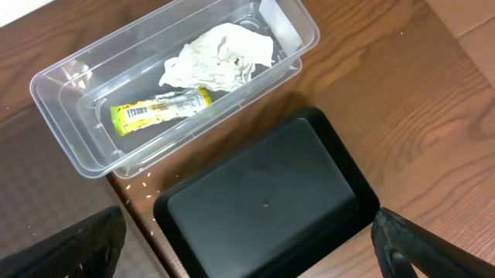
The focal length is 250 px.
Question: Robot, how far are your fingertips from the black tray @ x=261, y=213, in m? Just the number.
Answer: 0.287

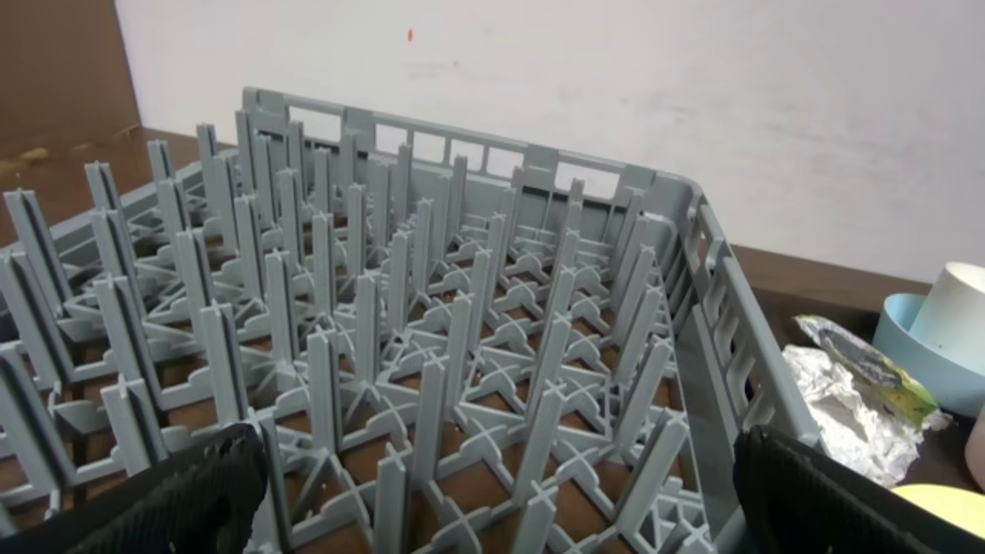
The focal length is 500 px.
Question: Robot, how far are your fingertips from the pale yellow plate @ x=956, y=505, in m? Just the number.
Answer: 0.349

